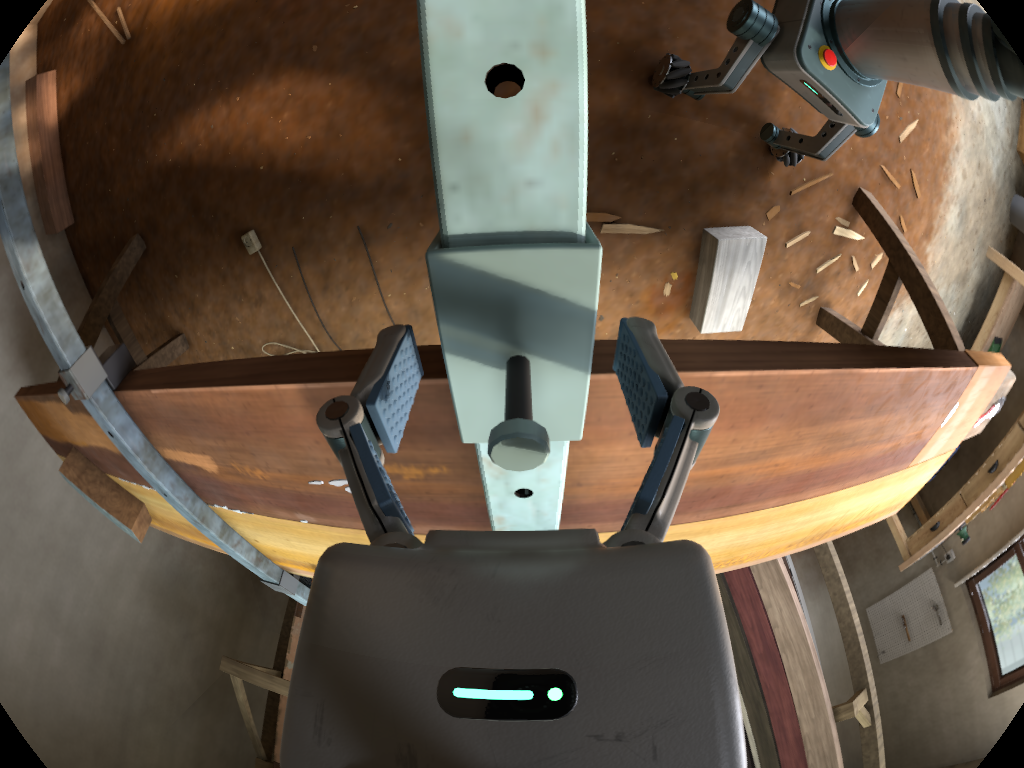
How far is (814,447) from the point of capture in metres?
0.258

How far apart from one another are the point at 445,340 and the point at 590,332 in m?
0.051

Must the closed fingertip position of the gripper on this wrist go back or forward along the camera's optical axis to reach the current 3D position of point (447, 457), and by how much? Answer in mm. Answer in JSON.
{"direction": "forward", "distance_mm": 119}

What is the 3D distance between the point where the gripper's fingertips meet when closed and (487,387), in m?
0.017

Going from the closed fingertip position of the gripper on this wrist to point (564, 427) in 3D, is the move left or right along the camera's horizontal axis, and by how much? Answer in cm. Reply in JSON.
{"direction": "right", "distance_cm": 2.1}

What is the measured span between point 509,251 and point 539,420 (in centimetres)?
7.4

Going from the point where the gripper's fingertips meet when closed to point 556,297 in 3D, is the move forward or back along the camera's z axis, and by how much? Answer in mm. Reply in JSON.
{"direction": "back", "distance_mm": 22}

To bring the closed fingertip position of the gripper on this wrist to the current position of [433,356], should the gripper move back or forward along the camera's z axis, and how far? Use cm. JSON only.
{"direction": "forward", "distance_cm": 8.7}

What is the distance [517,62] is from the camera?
2.76 inches

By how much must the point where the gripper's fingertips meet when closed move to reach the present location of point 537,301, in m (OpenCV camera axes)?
(0.007, -0.016, -0.020)

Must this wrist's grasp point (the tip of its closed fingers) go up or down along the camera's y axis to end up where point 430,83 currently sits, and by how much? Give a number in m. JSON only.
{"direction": "up", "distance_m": 0.071}

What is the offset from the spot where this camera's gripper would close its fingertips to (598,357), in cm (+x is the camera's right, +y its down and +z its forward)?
(5.0, -0.5, 7.8)

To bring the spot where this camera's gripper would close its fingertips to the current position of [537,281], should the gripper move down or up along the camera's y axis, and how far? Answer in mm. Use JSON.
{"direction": "up", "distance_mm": 21}

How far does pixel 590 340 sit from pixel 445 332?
0.051m

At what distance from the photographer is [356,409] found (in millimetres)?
99

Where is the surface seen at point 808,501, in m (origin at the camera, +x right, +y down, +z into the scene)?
(0.372, 0.147, 0.333)

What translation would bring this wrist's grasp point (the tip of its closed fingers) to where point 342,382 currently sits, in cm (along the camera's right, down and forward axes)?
(-10.7, 1.0, 7.3)

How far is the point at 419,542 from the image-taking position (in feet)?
0.224

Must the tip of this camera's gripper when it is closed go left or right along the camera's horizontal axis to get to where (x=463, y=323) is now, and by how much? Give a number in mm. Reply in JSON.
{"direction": "left", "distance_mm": 18}

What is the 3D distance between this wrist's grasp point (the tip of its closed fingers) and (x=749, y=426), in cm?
20.9
